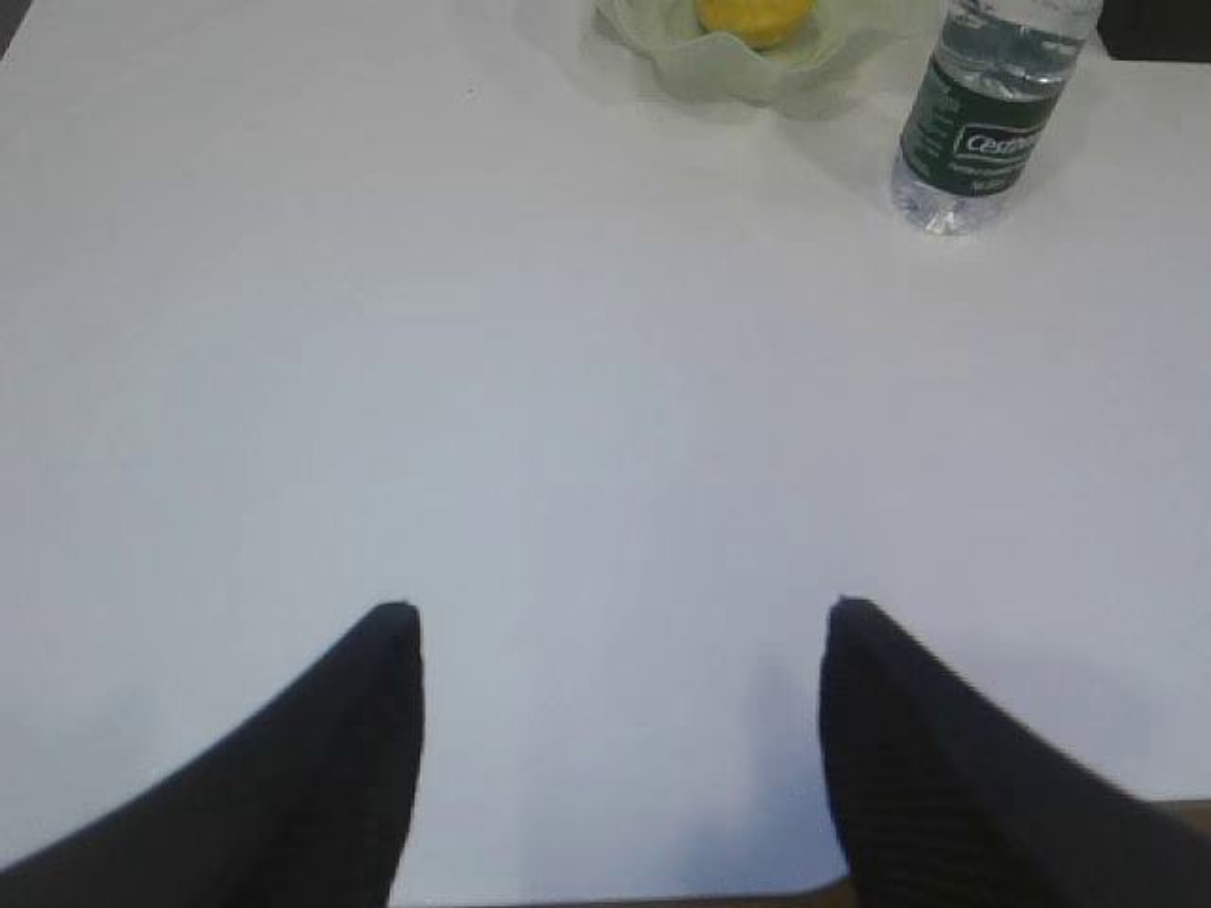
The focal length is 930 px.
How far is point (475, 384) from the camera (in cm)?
39.4
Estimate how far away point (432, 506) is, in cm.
36.3
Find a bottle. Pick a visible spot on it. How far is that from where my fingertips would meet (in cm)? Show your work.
Where the fingertips would meet: at (623, 668), depth ≈ 12.0 cm
Bottle: at (1007, 55), depth ≈ 37.4 cm
Forward = object depth - fingertip depth = 37.4 - 12.0 = 25.4 cm
Right of the fingertips ≈ 15.8 cm
Down from the fingertips ≈ -17.8 cm
Distance = √(forward² + right² + down²) = √(25.4² + 15.8² + (-17.8)²) = 34.8 cm
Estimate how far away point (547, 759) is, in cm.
31.2
